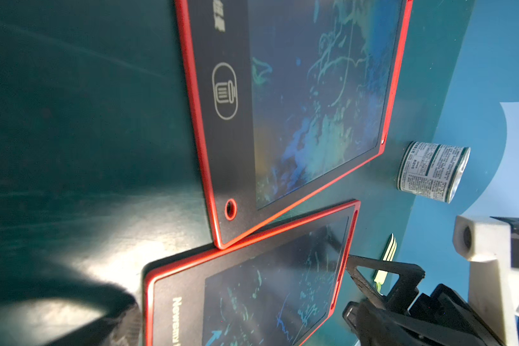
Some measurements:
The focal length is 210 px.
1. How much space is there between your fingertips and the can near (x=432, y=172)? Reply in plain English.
About 30.6 cm straight-line.
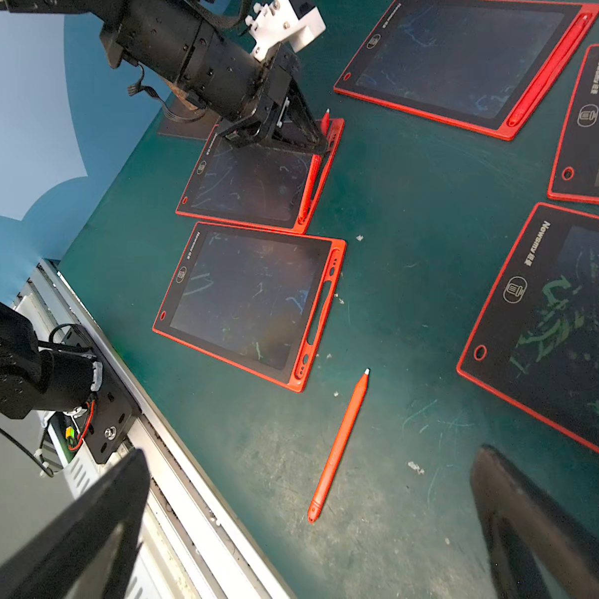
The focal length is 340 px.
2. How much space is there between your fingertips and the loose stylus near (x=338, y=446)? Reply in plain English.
About 20.0 cm straight-line.
